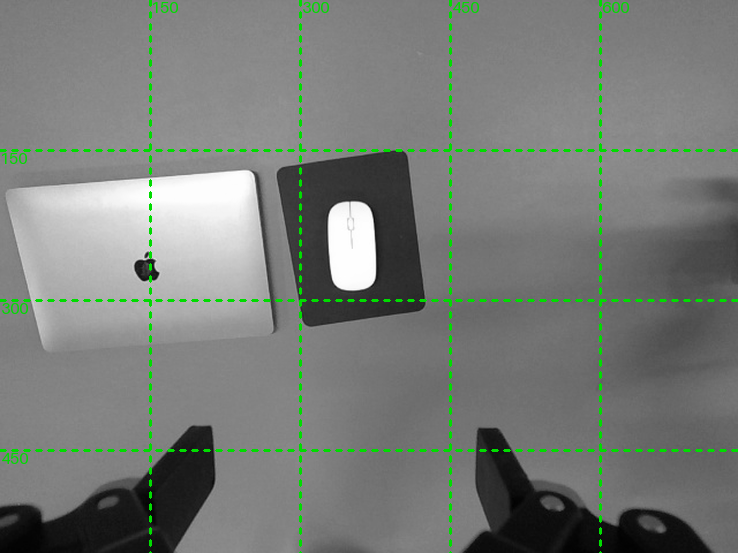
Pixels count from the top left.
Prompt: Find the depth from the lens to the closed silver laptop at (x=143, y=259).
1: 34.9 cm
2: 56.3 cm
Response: 2

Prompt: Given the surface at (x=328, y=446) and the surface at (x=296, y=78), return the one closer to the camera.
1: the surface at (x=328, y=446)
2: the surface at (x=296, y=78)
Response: 2

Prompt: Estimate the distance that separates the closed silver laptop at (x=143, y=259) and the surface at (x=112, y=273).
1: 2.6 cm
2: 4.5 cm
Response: 2

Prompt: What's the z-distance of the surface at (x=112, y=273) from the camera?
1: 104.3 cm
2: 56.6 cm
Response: 2

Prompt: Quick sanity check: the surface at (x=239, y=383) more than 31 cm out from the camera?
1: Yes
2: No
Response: 1

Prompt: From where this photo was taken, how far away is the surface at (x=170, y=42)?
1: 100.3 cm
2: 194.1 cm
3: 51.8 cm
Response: 3

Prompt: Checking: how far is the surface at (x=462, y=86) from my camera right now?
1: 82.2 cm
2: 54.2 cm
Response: 2

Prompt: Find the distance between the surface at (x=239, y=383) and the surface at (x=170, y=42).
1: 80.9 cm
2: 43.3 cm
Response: 2

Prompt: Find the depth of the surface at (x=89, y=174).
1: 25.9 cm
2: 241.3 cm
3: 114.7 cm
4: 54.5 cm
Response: 4

